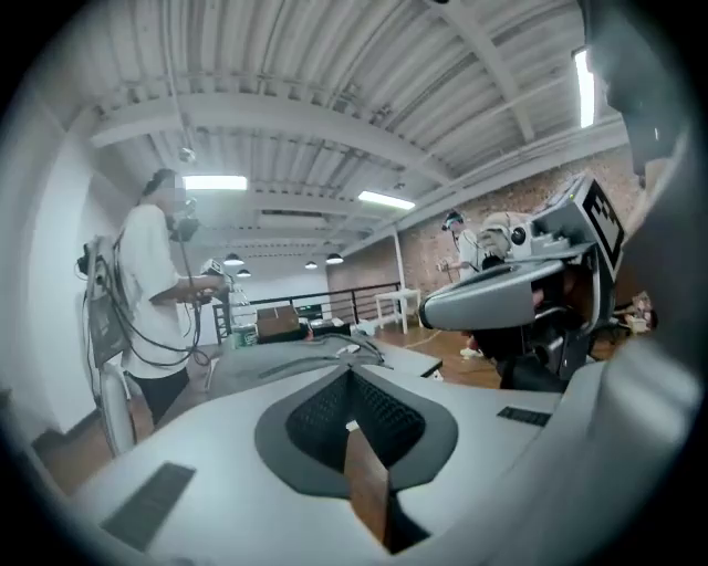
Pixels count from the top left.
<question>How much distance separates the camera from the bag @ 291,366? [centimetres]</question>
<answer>I'd say 32.7 cm.</answer>
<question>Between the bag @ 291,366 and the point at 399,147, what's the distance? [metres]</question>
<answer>That's roughly 2.590 m.</answer>
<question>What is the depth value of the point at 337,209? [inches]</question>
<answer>126.7 in.</answer>
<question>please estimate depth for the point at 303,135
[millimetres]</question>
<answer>1558 mm.</answer>
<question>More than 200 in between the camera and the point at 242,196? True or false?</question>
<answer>false</answer>
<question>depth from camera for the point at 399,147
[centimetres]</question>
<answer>Its depth is about 182.7 cm.</answer>
